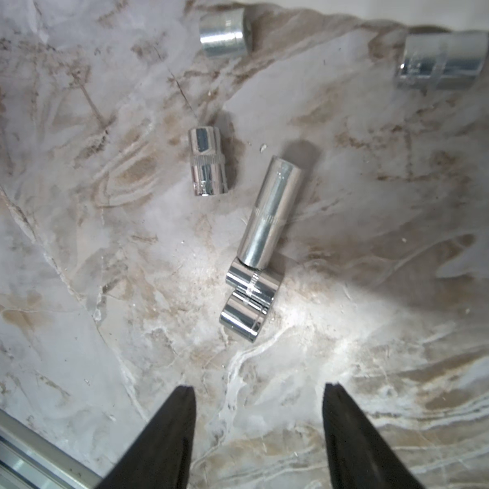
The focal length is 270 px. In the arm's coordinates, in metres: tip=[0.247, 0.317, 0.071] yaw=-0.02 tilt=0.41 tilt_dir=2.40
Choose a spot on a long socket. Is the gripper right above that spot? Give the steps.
Long socket: at (270, 218)
Where the gripper would land: (294, 323)
Error right in the picture ≈ -0.009 m
Error up in the picture ≈ 0.054 m
Picture right, in the arm's axes = (cos(yaw), sin(yaw)) = (cos(-0.02), sin(-0.02)) = (1.000, -0.020)
Picture up, in the arm's axes = (-sin(yaw), cos(yaw)) = (0.020, 1.000)
Move = error right × picture right + error up × picture up = -0.009 × (1.000, -0.020) + 0.054 × (0.020, 1.000) = (-0.008, 0.054) m
New position = tip + move = (0.247, 0.317) + (-0.008, 0.054) = (0.239, 0.371) m
Length of the move = √((-0.008)² + 0.054²) = 0.055 m
Lined up (within 0.02 m)? 0.055 ≥ 0.02, so no
